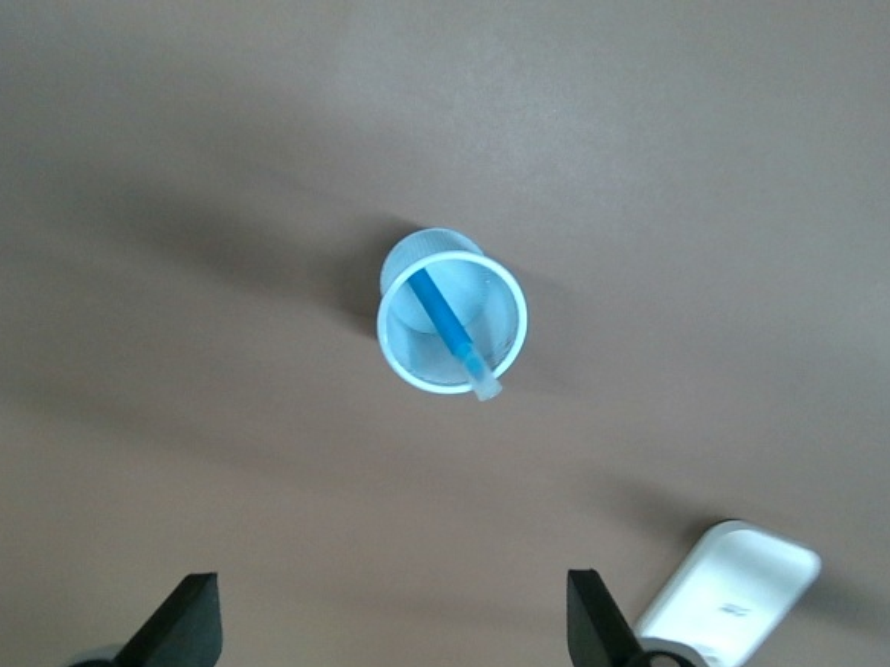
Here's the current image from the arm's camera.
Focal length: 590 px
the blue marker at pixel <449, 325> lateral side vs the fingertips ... right
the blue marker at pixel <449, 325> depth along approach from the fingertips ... 22 cm
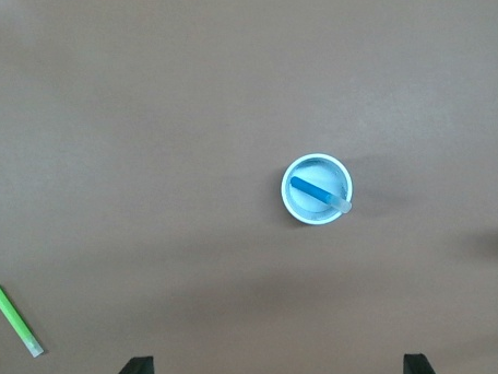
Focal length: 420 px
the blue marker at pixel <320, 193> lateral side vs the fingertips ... right
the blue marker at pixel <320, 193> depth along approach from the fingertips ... 44 cm
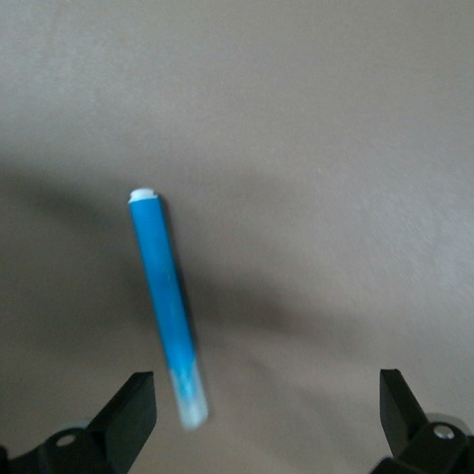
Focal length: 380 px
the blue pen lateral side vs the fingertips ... left
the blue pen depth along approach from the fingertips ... 4 cm
